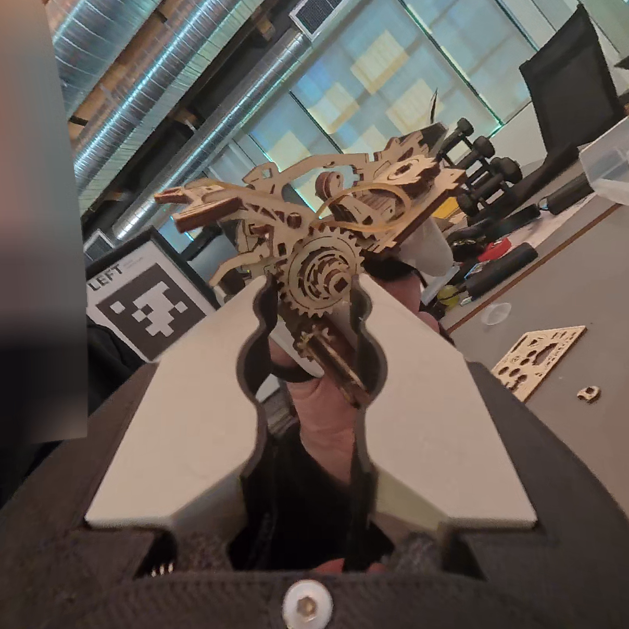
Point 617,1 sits 408.2 cm from the camera.
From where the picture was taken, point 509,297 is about 67.5 cm away.
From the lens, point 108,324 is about 80.3 cm away.
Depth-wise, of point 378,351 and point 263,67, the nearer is point 378,351.
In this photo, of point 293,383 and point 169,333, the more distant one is point 169,333.
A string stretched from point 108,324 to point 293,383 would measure 67.3 cm.
